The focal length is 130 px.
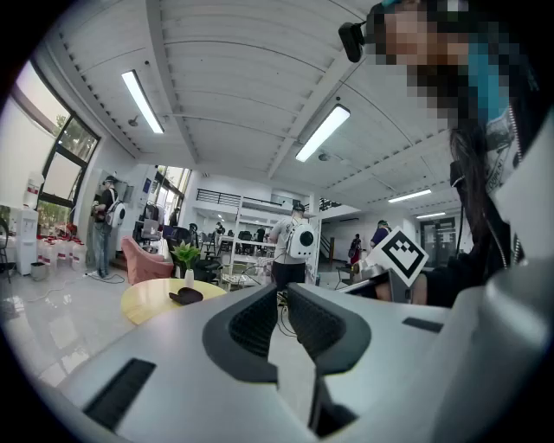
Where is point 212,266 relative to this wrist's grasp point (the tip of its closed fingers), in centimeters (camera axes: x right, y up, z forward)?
(-97.4, -59.7, 161.3)

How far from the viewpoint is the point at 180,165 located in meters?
2.723

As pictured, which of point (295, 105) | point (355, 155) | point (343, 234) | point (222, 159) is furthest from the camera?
point (343, 234)

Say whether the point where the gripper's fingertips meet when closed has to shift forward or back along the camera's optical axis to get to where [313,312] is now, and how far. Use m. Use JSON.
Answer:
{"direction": "back", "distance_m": 0.033}

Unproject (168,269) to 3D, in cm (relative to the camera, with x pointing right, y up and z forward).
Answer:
(-145.2, -63.4, 135.6)

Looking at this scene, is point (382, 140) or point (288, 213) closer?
point (382, 140)

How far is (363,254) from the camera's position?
4972 mm

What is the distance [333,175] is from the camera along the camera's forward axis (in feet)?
10.326

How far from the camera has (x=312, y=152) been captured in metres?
1.916

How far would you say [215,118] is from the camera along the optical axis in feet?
5.404

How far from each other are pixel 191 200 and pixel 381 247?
733.0cm

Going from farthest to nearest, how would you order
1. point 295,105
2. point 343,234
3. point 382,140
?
point 343,234
point 382,140
point 295,105

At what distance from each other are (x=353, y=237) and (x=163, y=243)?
7.556m

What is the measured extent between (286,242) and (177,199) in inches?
252.57

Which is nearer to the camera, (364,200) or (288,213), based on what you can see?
(288,213)

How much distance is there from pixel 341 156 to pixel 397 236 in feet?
9.230

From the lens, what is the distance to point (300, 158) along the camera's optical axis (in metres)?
2.120

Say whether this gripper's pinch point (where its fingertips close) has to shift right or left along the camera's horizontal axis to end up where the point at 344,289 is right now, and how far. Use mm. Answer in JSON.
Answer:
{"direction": "right", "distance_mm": 74}

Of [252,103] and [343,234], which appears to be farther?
[343,234]

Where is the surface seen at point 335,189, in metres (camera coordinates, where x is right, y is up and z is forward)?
(1.701, 0.952, 3.731)

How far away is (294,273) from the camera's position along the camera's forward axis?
1740 millimetres

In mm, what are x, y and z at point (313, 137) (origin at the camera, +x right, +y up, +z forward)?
(473, 1156, 1584)

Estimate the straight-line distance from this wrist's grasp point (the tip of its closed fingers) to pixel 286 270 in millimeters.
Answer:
1703

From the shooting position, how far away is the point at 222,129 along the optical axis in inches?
76.56

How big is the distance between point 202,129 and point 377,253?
9.510ft

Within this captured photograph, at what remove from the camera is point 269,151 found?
2560mm

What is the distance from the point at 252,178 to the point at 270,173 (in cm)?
49.8
